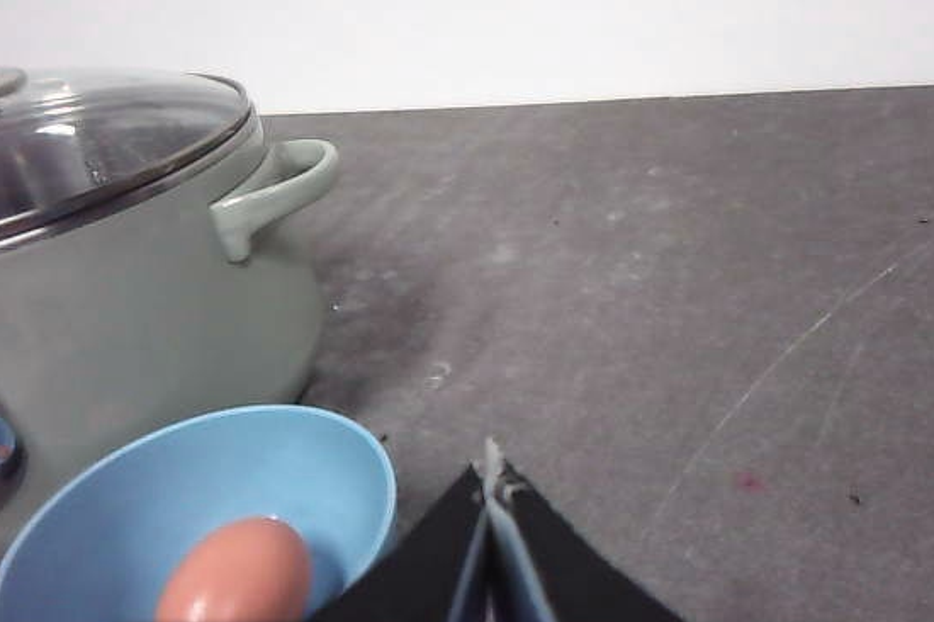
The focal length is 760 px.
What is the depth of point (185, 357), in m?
0.288
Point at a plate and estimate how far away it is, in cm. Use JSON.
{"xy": [123, 515], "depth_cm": 27.0}
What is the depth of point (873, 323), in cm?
37.5
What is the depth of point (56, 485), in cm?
27.3
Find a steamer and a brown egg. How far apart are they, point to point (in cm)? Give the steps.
Steamer: pixel (97, 305), depth ≈ 26.1 cm
Brown egg: pixel (235, 573), depth ≈ 24.3 cm
Offset across the image ≈ 10.0 cm
Depth offset = 26.1 − 24.3 = 1.8 cm
Total distance = √(offset across the image² + depth offset²) = √(10.0² + 1.8²) = 10.2 cm
